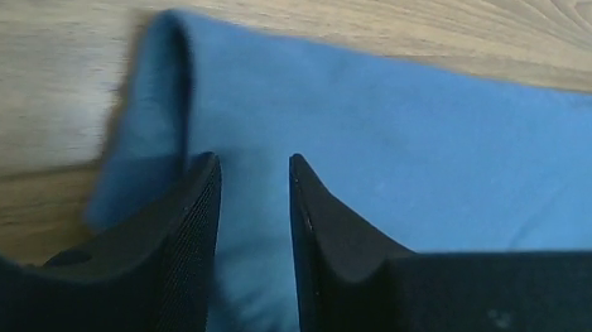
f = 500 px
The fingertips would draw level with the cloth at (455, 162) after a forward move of 5.2 cm.
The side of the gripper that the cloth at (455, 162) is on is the right.
